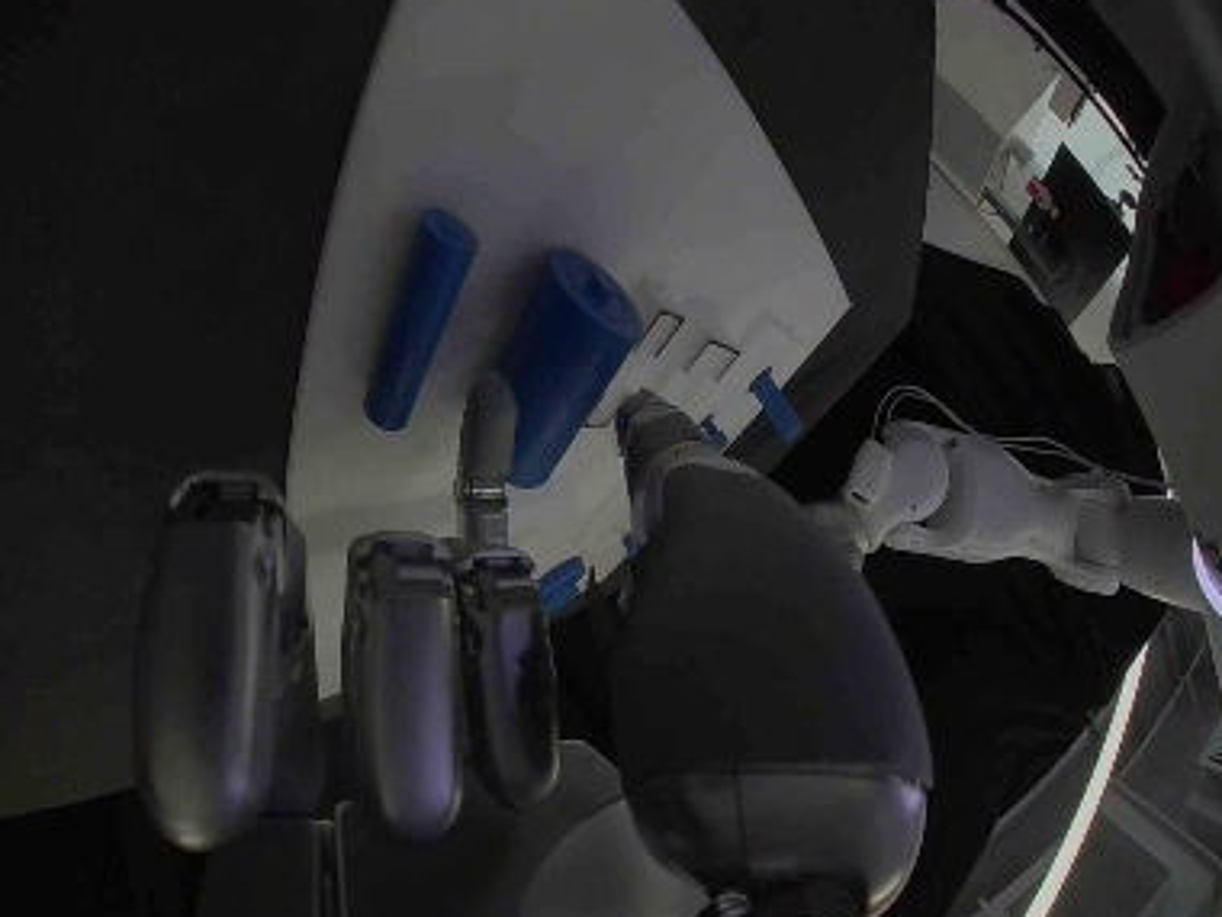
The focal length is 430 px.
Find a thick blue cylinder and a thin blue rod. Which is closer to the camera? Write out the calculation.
Thick blue cylinder: pixel (567, 361), depth: about 11.5 cm
Thin blue rod: pixel (422, 310), depth: about 9.3 cm
Depths: 9.3 < 11.5
Closer to the camera: thin blue rod
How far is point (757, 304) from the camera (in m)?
0.216
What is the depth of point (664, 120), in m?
0.105
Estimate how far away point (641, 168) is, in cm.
11.4
